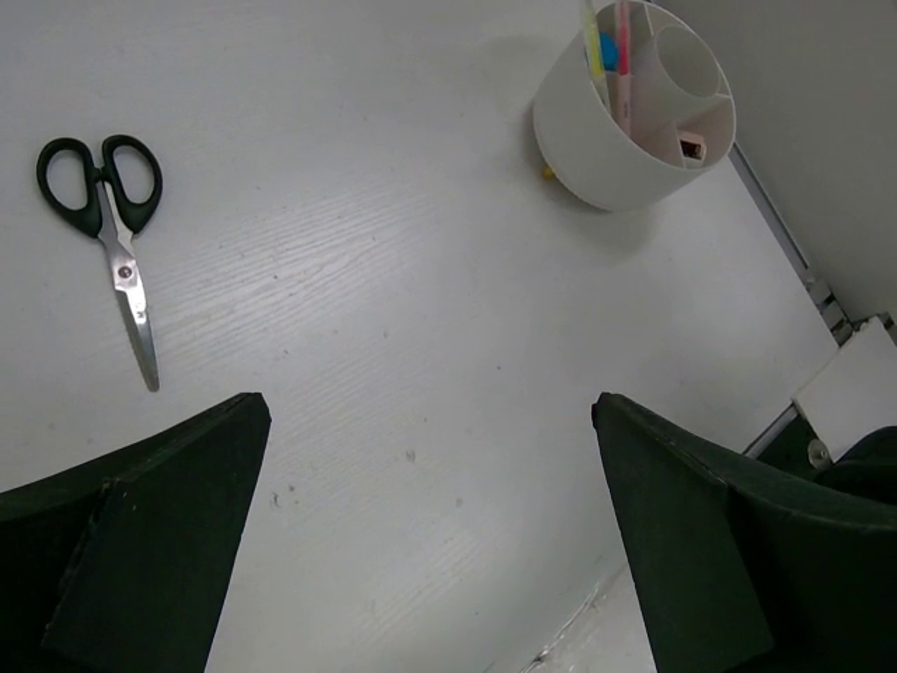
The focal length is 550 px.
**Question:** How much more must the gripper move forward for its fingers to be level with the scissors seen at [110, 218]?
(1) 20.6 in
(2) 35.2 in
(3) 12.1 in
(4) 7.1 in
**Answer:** 4

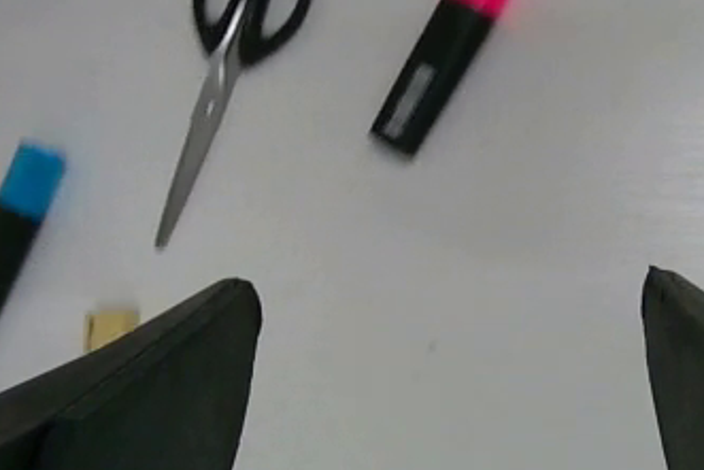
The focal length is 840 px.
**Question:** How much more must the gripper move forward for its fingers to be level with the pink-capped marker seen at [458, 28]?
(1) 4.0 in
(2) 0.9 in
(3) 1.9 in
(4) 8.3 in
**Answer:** 4

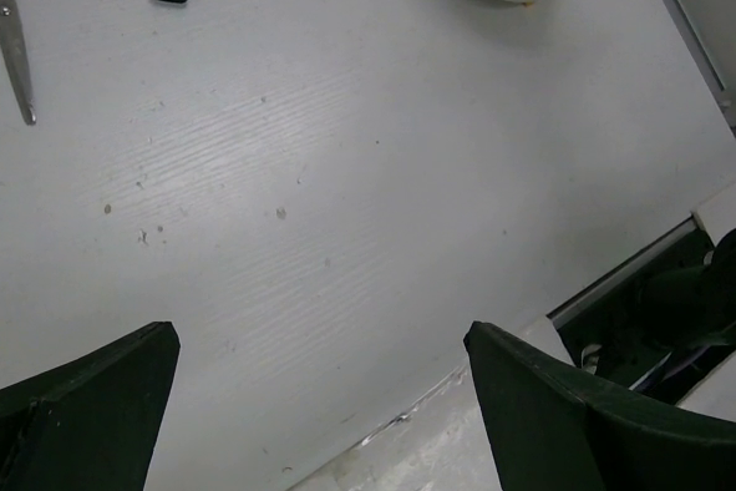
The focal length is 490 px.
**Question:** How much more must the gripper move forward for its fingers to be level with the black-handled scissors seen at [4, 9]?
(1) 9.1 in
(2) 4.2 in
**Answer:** 1

